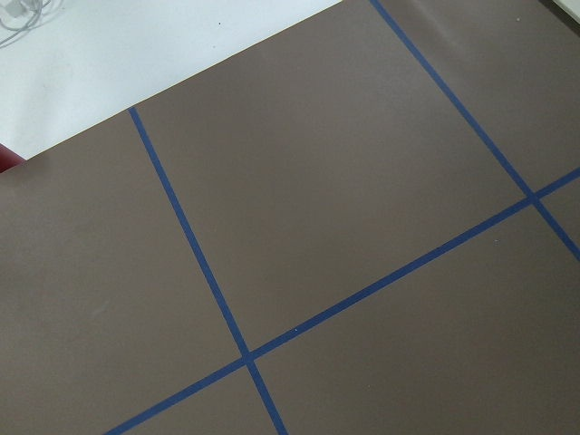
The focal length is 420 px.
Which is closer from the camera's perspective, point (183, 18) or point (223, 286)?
point (223, 286)

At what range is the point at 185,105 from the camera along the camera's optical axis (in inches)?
24.56

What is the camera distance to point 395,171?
1.838 ft

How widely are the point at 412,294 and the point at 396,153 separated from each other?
189 mm

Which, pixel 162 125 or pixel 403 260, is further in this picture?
pixel 162 125

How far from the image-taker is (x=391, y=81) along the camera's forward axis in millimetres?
603

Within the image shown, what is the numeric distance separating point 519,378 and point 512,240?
0.160m

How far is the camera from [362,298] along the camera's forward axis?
20.25 inches

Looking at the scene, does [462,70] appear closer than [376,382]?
No

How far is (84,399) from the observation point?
0.510 meters

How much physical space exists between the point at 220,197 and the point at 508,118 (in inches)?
15.93

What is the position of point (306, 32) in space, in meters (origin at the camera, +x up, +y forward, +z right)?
(0.286, 0.643, 0.026)

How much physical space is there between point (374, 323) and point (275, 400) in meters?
0.146

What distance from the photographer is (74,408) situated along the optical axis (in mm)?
507

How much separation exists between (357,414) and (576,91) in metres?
0.513

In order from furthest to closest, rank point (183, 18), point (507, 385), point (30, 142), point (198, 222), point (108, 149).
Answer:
point (183, 18) → point (30, 142) → point (108, 149) → point (198, 222) → point (507, 385)

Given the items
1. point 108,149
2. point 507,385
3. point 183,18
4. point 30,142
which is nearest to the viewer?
point 507,385

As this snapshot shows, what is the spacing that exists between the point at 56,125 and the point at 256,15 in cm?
41.8

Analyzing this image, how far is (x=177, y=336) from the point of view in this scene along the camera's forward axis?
1.711ft

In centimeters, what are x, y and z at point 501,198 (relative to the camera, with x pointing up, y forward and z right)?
(2.6, 53.5, 26.9)

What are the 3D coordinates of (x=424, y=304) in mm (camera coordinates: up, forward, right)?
(-103, 505, 161)

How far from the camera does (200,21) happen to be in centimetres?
79.7

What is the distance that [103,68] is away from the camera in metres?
0.787
